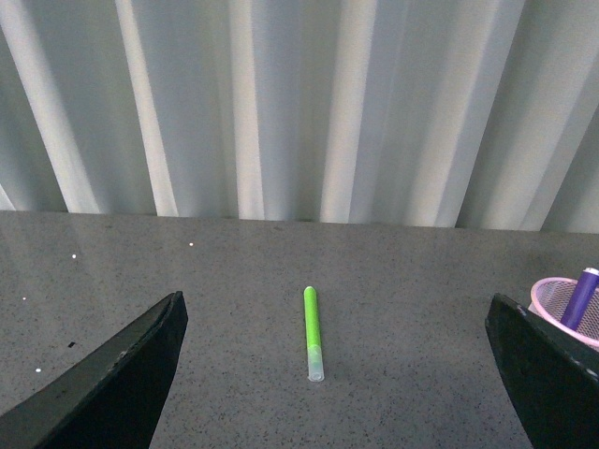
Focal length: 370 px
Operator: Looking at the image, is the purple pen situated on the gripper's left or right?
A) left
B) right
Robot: B)
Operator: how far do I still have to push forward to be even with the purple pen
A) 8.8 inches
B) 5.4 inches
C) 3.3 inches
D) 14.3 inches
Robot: A)
